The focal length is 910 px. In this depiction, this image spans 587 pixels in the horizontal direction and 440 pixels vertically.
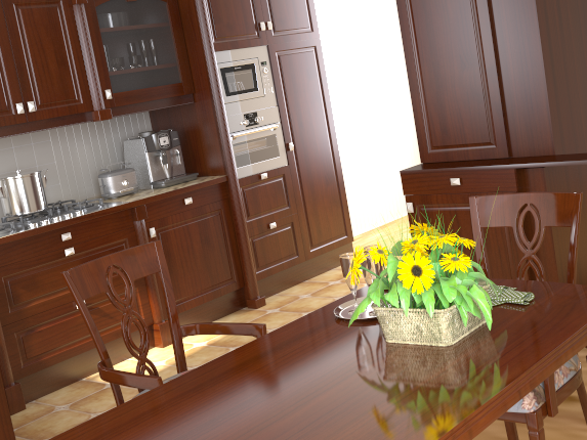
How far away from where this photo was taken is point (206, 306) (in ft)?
17.4

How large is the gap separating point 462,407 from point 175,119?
13.9ft

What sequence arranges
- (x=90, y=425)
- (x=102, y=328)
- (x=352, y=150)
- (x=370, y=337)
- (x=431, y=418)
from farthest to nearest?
(x=352, y=150)
(x=102, y=328)
(x=370, y=337)
(x=90, y=425)
(x=431, y=418)

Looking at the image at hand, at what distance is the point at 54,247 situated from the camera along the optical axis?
15.0 ft

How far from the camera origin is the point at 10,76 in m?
4.53

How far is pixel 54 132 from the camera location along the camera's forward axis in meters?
5.23

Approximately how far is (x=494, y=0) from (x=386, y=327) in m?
2.46

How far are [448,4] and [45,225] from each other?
219 cm

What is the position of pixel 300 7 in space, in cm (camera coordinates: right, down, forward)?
(5, -138, 586)

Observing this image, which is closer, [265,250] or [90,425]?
[90,425]

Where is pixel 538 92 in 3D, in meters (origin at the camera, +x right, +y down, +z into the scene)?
(1.09, -0.57, 3.96)

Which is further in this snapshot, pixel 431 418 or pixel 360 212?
pixel 360 212

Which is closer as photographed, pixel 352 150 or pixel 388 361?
pixel 388 361

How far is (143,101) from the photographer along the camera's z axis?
5.10 m

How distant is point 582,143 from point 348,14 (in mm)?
3331

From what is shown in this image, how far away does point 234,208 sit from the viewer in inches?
211

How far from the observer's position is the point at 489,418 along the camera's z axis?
155cm

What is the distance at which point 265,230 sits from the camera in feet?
18.4

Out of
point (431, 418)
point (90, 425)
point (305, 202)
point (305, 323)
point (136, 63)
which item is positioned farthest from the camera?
point (305, 202)

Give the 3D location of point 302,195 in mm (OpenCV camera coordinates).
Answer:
(62, -156, 5869)

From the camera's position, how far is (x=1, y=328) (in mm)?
4344

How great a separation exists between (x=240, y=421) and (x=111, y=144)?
13.2 feet

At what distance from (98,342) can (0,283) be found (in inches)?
81.7
